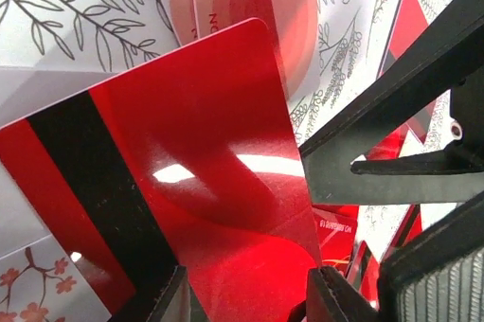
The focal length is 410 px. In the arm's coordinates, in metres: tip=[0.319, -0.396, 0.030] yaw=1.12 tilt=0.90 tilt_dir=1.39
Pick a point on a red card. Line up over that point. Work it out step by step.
Red card: pixel (154, 164)
Where the gripper would land: (233, 279)
Error right in the image: about -0.018 m
Error up in the image: about 0.032 m
Image right, in the arm's axes = (cos(yaw), sin(yaw)) = (cos(1.12), sin(1.12)) = (0.436, 0.900)
Image up, in the arm's axes = (-sin(yaw), cos(yaw)) = (-0.900, 0.436)
Move = error right * image right + error up * image up = -0.018 * (0.436, 0.900) + 0.032 * (-0.900, 0.436) = (-0.037, -0.002) m
Target = tip + move = (0.319, -0.396) + (-0.037, -0.002) = (0.282, -0.398) m
Length of the move = sqrt((-0.037)^2 + (-0.002)^2) = 0.037 m
Lined up already (within 0.02 m)? 0.037 >= 0.02, so no
